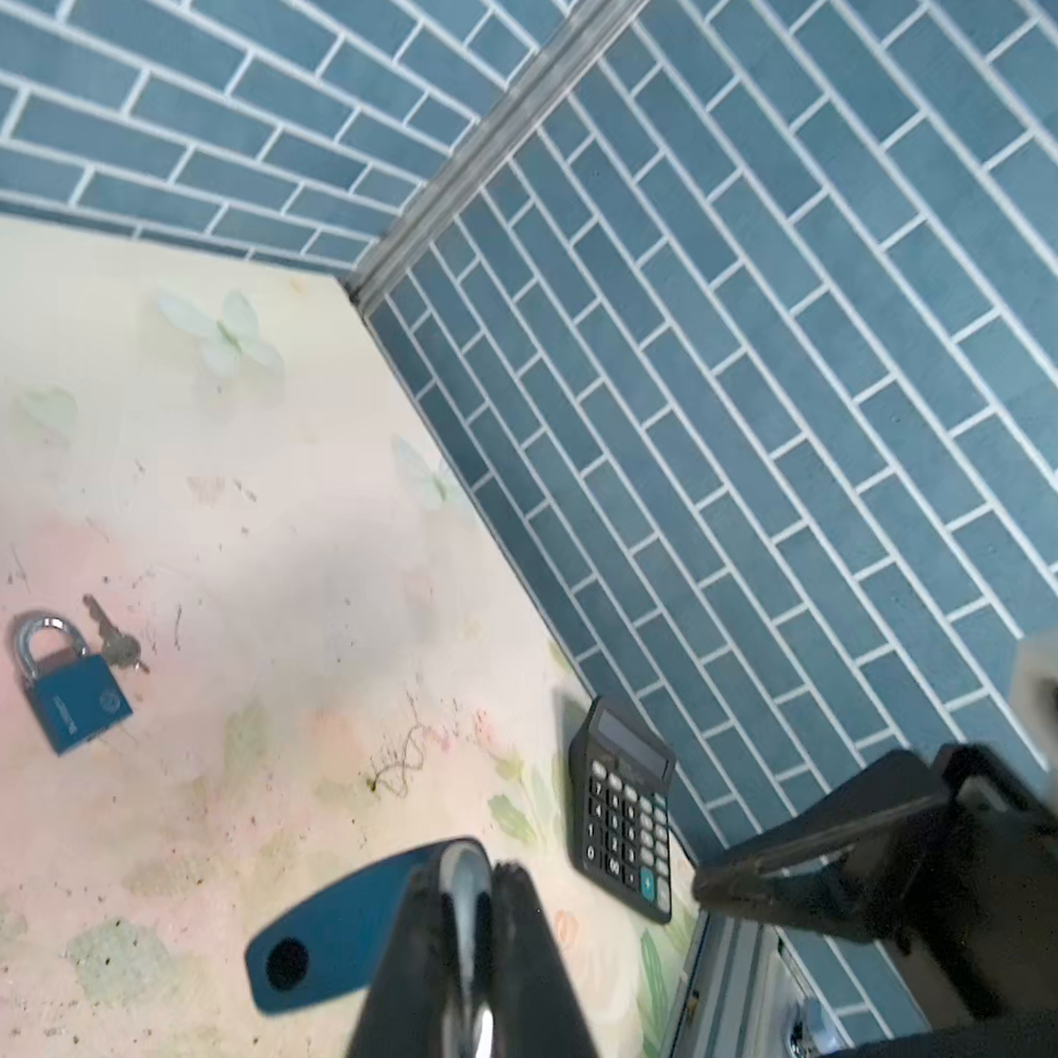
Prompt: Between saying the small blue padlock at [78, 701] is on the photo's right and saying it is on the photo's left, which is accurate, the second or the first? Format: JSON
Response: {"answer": "the second"}

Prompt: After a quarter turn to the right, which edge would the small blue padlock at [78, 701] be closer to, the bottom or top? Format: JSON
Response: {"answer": "top"}

